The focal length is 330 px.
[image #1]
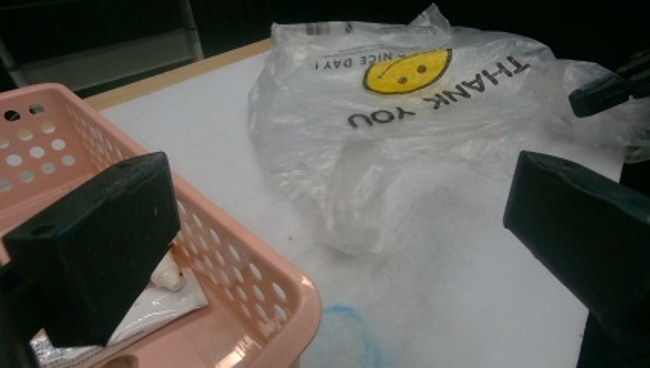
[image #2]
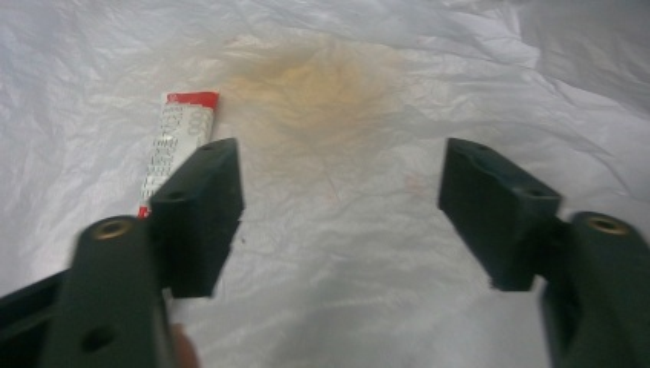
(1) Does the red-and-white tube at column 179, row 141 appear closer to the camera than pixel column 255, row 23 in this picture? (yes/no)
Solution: yes
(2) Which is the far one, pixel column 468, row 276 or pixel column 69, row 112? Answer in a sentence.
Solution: It would be pixel column 69, row 112.
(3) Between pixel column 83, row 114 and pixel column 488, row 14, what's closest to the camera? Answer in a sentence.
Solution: Pixel column 83, row 114 is closest.
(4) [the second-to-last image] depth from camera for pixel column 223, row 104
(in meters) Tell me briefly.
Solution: Maybe 0.409 m.
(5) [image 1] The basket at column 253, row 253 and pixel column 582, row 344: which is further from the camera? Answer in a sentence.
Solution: Pixel column 582, row 344 lies farther out.
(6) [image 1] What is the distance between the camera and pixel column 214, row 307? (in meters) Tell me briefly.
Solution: 0.204 m, roughly.
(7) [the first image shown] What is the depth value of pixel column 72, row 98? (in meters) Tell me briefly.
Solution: Around 0.241 m.
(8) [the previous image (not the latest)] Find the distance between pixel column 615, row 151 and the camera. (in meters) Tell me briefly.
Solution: Roughly 0.338 m from the viewpoint.
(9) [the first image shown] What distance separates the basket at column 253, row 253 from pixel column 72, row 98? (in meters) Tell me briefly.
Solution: Close to 0.208 m.
